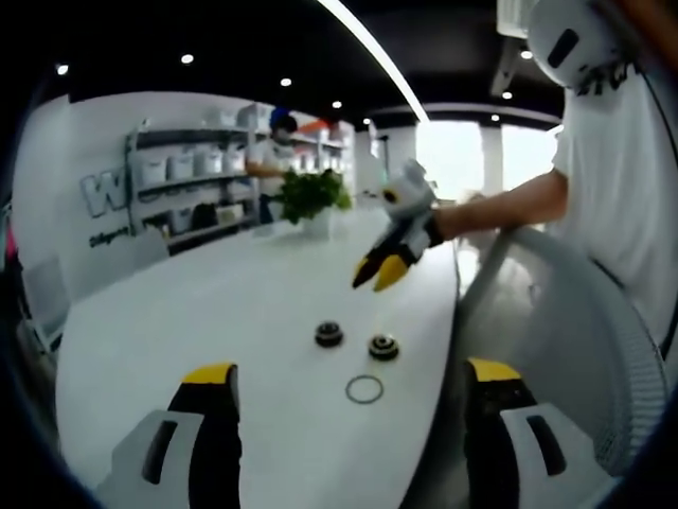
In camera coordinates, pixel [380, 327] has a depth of 35.9 cm.
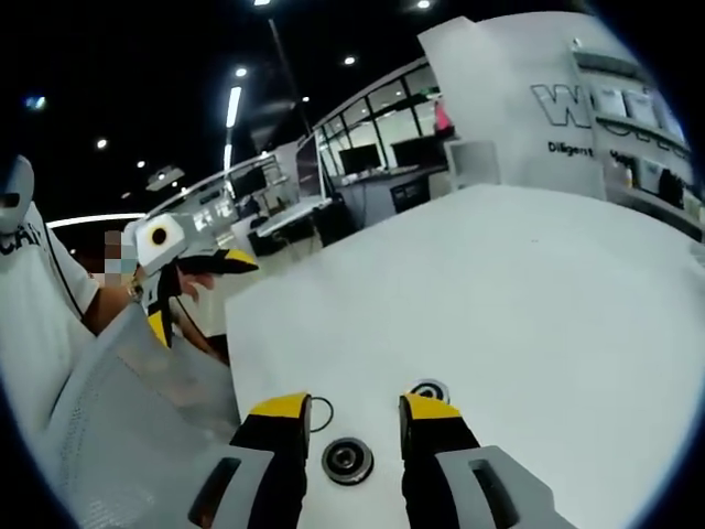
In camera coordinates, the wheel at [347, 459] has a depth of 14.5 cm.
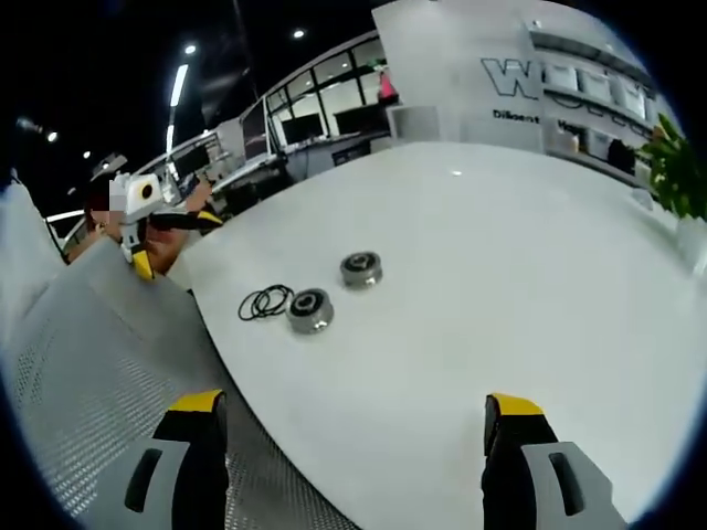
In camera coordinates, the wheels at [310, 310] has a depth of 19.3 cm.
